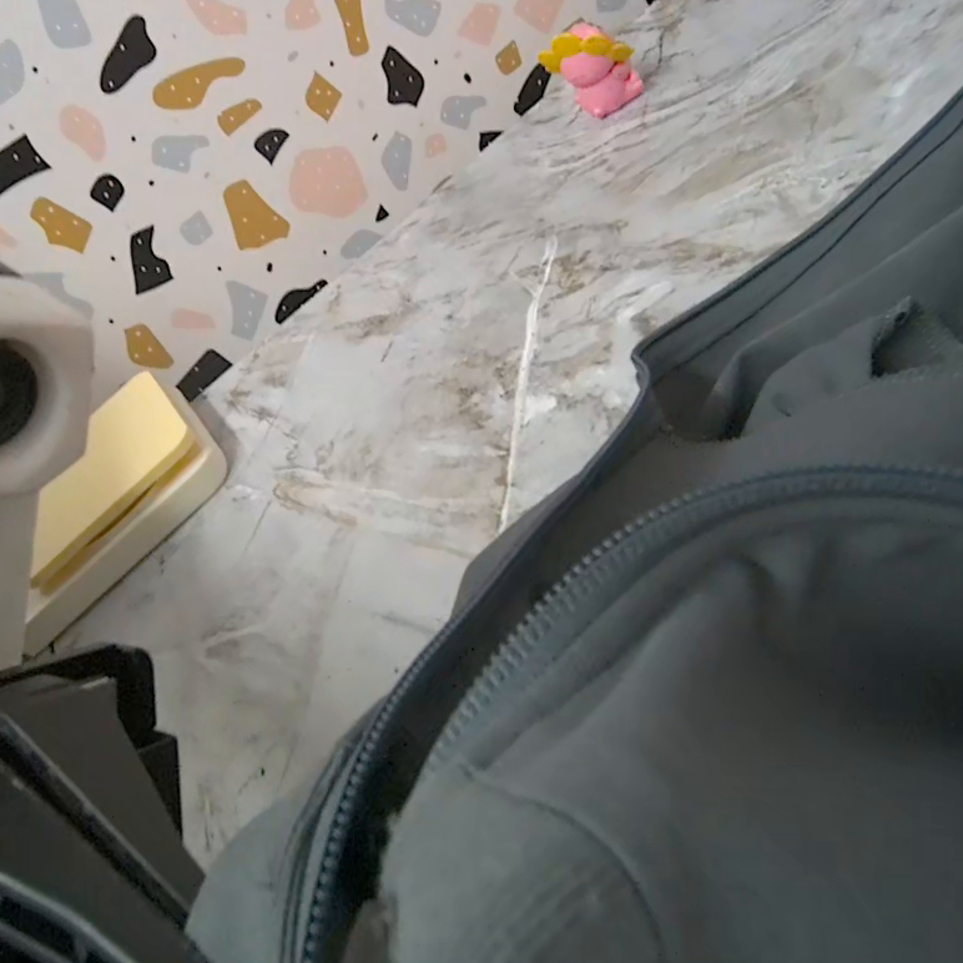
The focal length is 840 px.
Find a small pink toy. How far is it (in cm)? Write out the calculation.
Position in the image: (588, 58)
Edge pixels: (565, 34), (629, 102)
Size in pixels = √((629 - 565)² + (102 - 34)²) = 93 px
Physical size ≈ 5.8 cm
Distance from the camera = focal length · physical size / size in pixels = 840 · 5.8 / 93 = 52.4 cm
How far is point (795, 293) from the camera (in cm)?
34.1
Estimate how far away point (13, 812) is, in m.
0.13
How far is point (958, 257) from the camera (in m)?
0.29
